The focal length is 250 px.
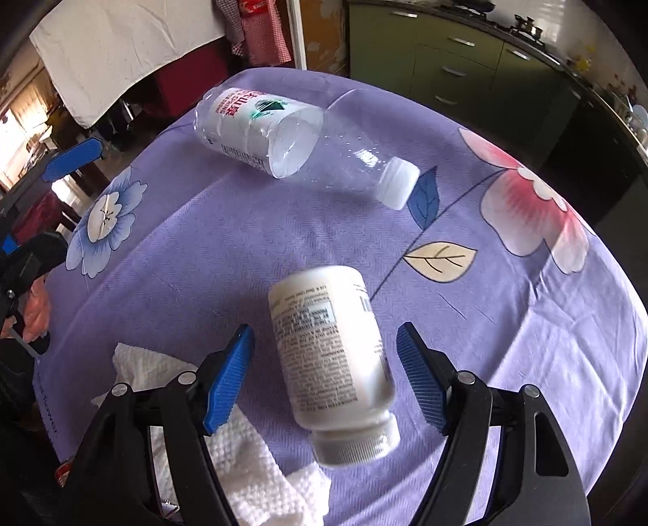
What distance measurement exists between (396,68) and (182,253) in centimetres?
160.5

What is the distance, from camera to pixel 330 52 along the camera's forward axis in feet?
3.235

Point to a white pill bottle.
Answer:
[330, 356]

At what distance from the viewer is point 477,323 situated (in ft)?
0.397

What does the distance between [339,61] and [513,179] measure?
1532 millimetres

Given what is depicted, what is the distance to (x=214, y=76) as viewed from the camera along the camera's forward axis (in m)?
0.921

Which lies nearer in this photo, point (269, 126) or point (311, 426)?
point (311, 426)

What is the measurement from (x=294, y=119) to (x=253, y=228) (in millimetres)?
74

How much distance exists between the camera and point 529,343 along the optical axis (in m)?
0.110

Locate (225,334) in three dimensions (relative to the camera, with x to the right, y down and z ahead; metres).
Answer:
(-0.053, 0.037, 0.129)

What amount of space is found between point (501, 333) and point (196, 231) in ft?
0.688

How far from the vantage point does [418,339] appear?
0.096m

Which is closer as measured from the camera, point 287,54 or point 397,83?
point 287,54

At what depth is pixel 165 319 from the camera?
134mm

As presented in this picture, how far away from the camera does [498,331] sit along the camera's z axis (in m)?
0.117

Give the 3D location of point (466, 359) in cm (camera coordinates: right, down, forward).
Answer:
(7.9, 5.0, 11.4)

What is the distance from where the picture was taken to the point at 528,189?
0.439 ft

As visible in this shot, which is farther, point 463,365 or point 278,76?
point 278,76

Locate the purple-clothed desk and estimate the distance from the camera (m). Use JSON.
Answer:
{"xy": [506, 344], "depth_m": 0.113}
